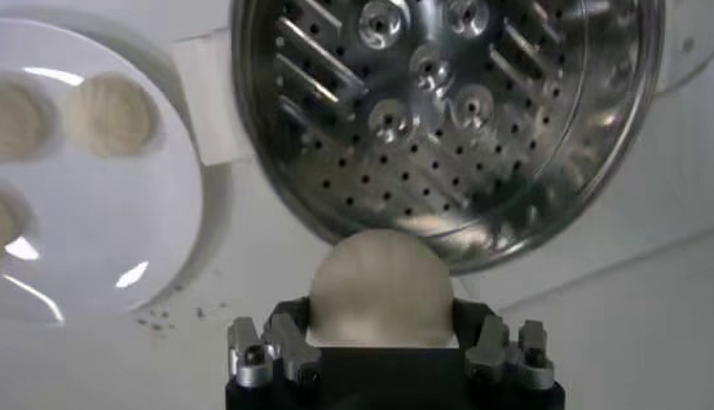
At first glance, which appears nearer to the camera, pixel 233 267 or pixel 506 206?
pixel 506 206

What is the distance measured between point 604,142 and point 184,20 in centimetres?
40.4

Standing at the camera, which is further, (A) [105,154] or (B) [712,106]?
(B) [712,106]

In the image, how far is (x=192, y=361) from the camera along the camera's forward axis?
1.782 feet

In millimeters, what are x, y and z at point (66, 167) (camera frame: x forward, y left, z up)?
(450, 309, 40)

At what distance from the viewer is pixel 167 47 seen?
43.3 cm

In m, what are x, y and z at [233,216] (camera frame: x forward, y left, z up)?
(0.496, 0.144, -0.014)

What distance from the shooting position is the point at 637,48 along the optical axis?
290 millimetres

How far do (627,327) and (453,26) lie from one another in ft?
1.477

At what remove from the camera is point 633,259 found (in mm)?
608

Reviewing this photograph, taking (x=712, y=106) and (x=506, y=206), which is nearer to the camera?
(x=506, y=206)

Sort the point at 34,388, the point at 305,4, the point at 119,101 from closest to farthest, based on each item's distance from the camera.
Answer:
the point at 305,4, the point at 119,101, the point at 34,388

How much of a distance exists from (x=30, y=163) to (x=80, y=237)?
9.1cm

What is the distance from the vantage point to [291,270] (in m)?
0.528

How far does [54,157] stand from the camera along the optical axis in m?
0.445

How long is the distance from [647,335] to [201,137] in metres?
0.556

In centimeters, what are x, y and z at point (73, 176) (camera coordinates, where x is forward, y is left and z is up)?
(45.3, 30.5, 3.0)

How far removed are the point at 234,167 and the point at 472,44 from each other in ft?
0.936

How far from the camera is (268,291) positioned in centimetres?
53.1

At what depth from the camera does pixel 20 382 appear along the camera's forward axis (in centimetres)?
51.7

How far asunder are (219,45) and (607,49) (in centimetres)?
28.1

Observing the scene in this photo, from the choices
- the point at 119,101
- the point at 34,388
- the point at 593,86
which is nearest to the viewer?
the point at 593,86

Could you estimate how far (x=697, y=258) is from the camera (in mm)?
625
